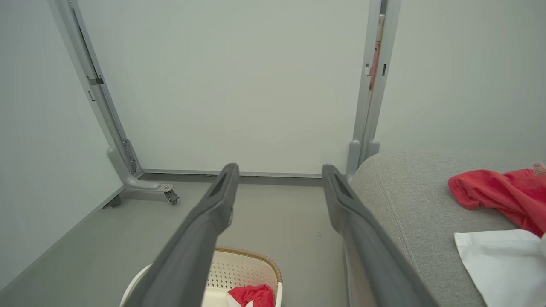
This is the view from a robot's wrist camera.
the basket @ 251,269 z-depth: 483 millimeters
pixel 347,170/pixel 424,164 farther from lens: pixel 347,170
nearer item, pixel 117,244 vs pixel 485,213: pixel 485,213
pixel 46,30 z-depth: 557 millimeters
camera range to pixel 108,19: 680 millimeters
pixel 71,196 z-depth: 654 millimeters
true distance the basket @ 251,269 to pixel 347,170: 520 millimeters
